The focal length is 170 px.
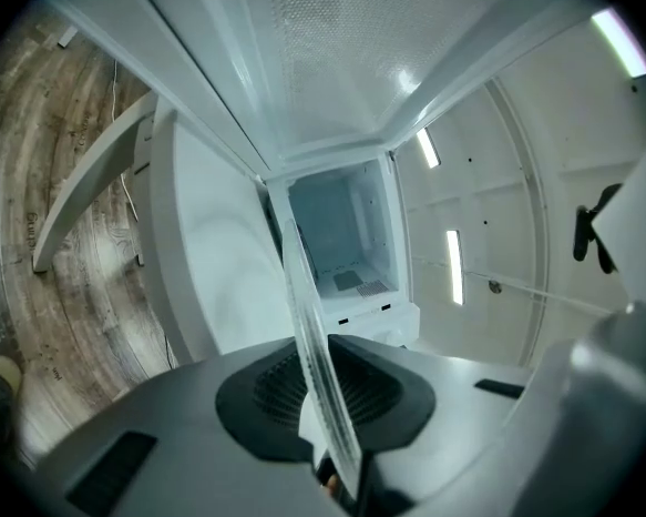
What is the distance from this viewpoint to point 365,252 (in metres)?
0.547

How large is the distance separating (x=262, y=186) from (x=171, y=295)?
0.918 ft

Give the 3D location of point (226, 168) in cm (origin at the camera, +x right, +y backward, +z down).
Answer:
(-10.9, -15.8, -10.2)

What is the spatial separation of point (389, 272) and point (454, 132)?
3.237m

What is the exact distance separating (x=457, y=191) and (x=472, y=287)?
1.689 meters

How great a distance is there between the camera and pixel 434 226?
3.216 meters

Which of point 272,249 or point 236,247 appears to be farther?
point 272,249

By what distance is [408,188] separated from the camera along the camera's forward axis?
3.628m

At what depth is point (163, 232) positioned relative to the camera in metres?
0.073

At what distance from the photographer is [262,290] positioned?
0.623 ft

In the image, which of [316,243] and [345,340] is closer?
[345,340]

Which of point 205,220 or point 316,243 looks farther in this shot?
point 316,243

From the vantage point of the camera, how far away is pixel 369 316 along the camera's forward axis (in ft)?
1.188

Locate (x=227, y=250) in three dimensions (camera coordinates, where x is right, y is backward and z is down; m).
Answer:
(-0.081, -0.131, -0.007)

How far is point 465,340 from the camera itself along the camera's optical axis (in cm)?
236.4

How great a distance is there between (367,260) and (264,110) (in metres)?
0.491

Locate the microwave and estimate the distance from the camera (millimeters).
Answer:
(342, 243), 561 millimeters

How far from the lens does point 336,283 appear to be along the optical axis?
0.469 metres
